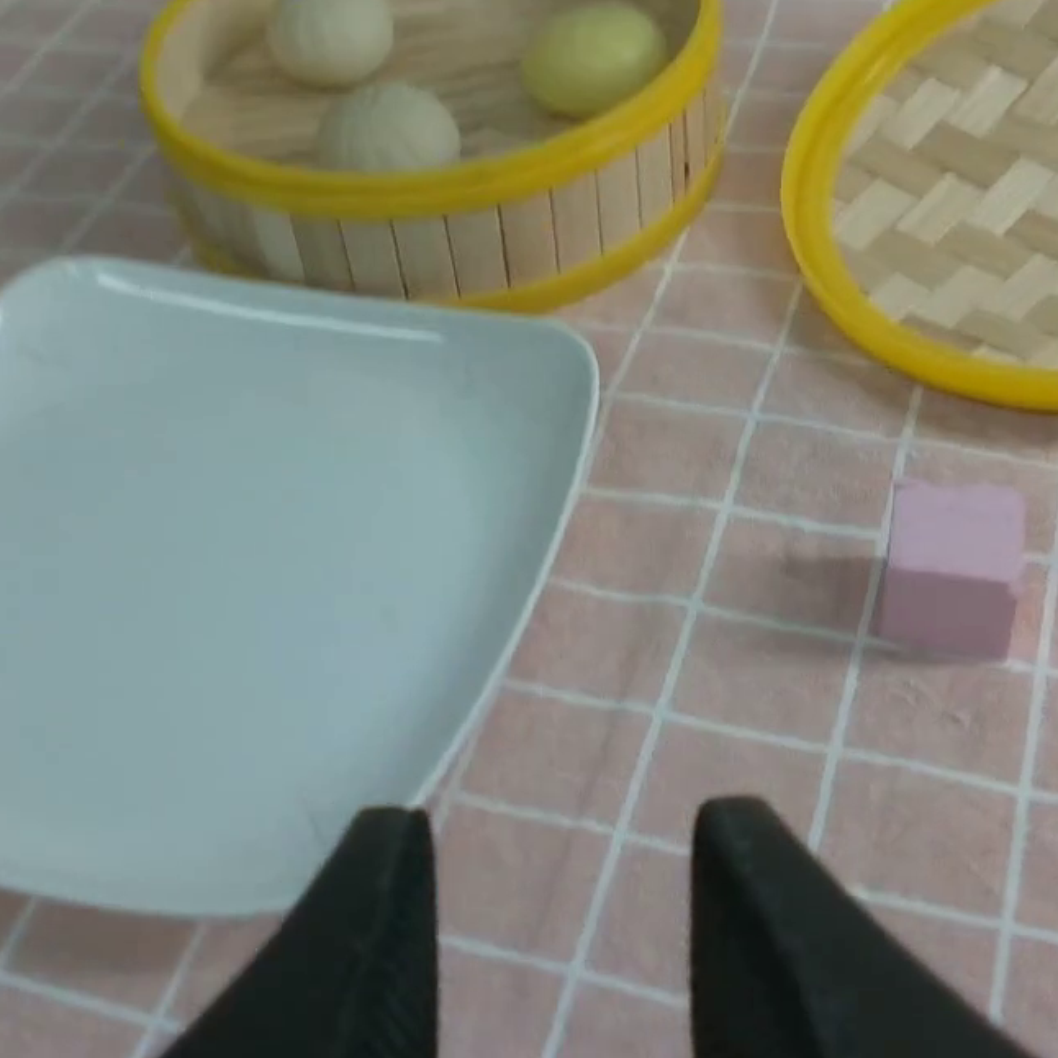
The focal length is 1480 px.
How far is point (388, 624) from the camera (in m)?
0.45
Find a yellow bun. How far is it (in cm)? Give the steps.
Location: (600, 46)
Endpoints: (526, 90), (656, 25)
Size in the image = √((656 - 526)² + (90 - 25)²) = 145 px
Real size ≈ 5.4 cm
Depth = focal length · real size / size in the image = 1480 · 5.4 / 145 = 55.1 cm
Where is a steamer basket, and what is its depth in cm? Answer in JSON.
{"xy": [511, 230], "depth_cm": 51.6}
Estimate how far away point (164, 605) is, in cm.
46.3
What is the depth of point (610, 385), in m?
0.51
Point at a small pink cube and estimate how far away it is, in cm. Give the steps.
Location: (957, 541)
Endpoints: (942, 652), (965, 486)
Size in the image = √((965 - 942)² + (652 - 486)²) = 168 px
Real size ≈ 4.6 cm
Depth = focal length · real size / size in the image = 1480 · 4.6 / 168 = 40.5 cm
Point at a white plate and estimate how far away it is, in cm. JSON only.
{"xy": [118, 631], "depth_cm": 45.8}
